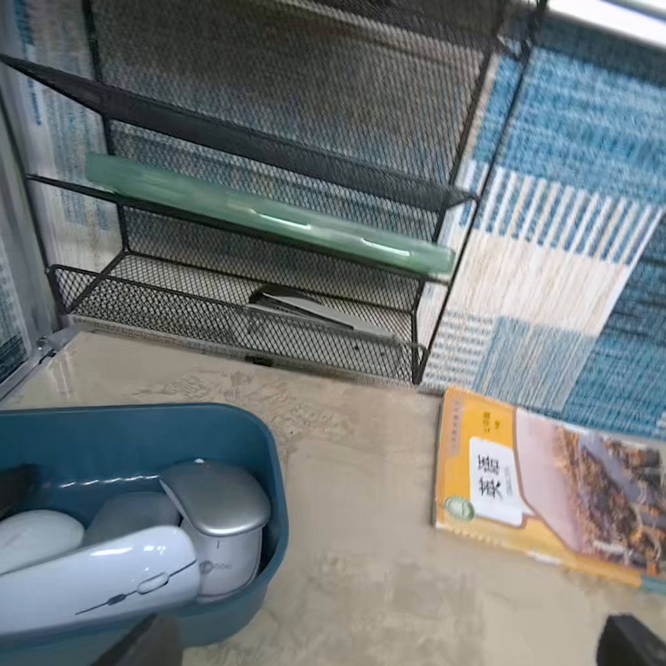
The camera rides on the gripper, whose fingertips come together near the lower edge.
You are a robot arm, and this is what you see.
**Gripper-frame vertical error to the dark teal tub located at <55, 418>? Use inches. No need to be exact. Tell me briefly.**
It's 3 inches down in the gripper's frame.

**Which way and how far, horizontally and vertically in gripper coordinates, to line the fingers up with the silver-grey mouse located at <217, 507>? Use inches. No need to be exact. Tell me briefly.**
Shift 5 inches left and 5 inches down.

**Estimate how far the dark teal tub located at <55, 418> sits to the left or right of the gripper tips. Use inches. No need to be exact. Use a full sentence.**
The left/right displacement of the dark teal tub located at <55, 418> relative to the tool tip is 10 inches left.

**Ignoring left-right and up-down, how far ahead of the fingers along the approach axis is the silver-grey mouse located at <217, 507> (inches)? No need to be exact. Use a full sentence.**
For the fingertips to be even with the silver-grey mouse located at <217, 507>, the arm must advance 7 inches.

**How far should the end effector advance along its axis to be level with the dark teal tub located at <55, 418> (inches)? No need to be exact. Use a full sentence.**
The approach depth from the fingertips to the dark teal tub located at <55, 418> is about 8 inches.

